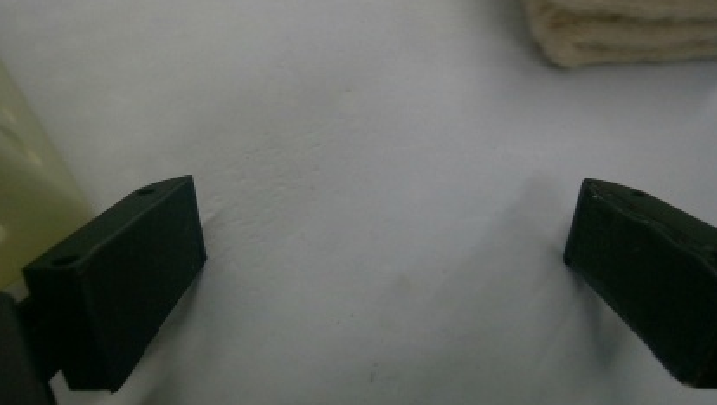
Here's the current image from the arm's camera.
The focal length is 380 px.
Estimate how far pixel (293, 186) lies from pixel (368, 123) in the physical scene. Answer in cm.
Best guess: 3 cm.

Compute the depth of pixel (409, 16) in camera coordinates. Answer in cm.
13 cm or so.

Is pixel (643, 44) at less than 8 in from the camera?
Yes.

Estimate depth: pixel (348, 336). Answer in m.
About 0.09 m from the camera.

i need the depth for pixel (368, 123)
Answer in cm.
Maybe 11 cm.

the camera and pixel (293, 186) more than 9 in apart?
No.

